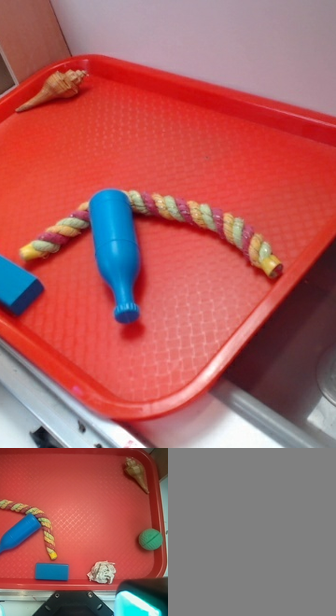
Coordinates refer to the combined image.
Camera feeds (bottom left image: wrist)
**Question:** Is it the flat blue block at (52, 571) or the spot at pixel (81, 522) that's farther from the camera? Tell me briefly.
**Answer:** the spot at pixel (81, 522)

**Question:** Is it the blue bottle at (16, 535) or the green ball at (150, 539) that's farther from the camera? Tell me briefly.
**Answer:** the green ball

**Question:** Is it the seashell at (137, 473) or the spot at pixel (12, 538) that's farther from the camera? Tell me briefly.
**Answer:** the seashell at (137, 473)

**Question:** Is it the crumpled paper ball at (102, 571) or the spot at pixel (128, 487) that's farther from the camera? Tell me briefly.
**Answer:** the spot at pixel (128, 487)

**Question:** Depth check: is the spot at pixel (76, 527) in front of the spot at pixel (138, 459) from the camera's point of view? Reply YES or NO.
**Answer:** YES

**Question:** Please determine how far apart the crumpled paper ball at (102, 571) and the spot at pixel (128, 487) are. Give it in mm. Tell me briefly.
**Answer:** It's about 190 mm.

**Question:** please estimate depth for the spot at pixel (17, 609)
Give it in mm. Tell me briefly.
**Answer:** It's about 251 mm away.

